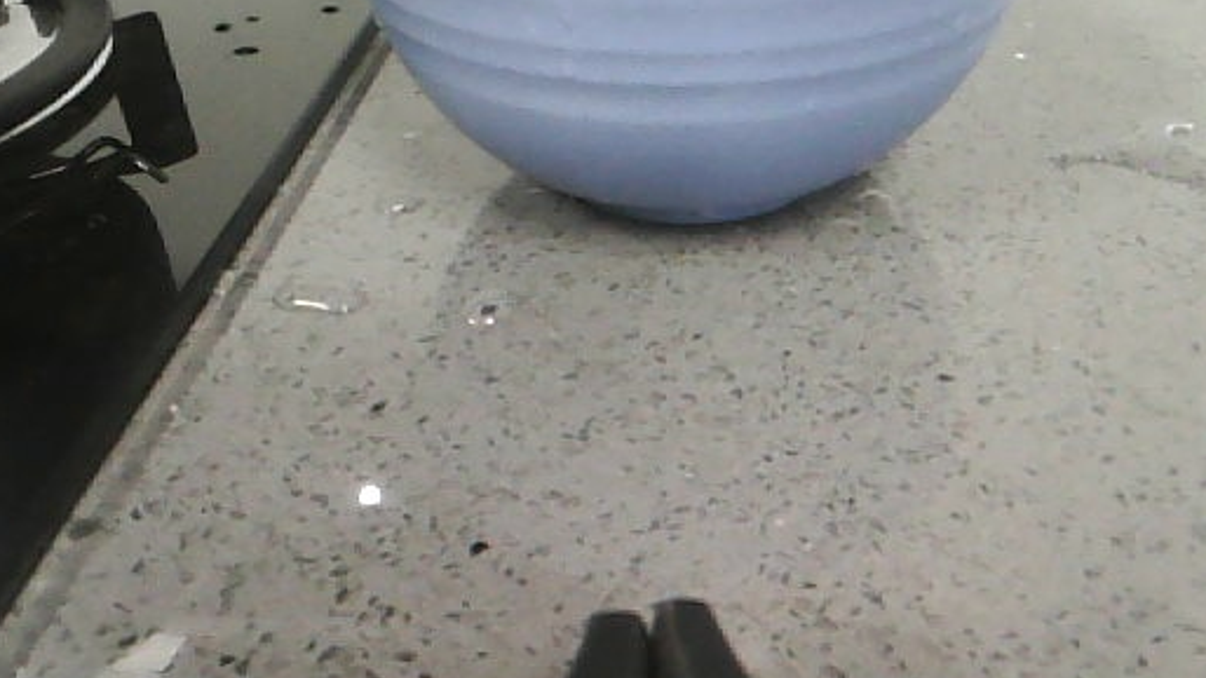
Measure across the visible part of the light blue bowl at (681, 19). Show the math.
Real size ≈ 11.8 cm
Edge pixels: (388, 32), (991, 32)
Size in the image = 991 - 388 = 603 px
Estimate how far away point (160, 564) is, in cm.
17.6
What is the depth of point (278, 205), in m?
0.267
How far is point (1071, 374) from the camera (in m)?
0.210
